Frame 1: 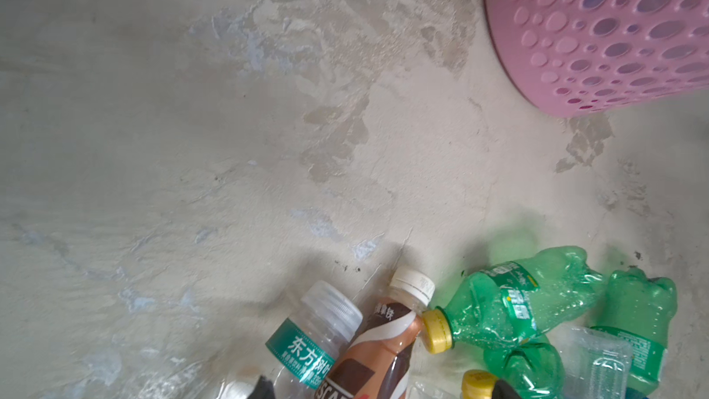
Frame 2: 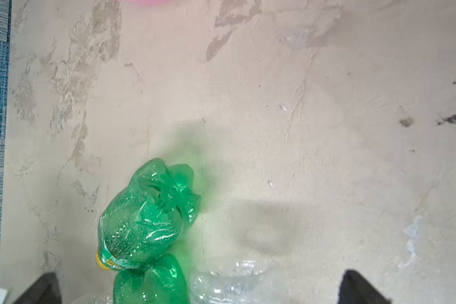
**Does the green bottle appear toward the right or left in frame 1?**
right

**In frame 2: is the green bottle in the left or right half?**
left

